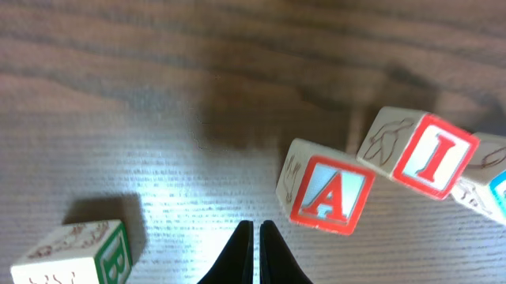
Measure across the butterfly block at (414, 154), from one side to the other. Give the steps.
Actual span ≈ 3.0 cm
Edges: (400, 182), (435, 116)
Span in pixels = √((435 − 400)² + (182 − 116)²) = 75 px
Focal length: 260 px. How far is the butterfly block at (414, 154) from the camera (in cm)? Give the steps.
Distance = focal length × actual span ÷ span in pixels = 260 × 3.0 ÷ 75 = 10.4 cm
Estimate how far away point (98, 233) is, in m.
0.115
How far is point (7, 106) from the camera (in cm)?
11.1
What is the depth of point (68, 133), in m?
0.116
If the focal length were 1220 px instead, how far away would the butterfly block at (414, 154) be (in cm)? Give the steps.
Distance = focal length × actual span ÷ span in pixels = 1220 × 3.0 ÷ 75 = 48.8 cm
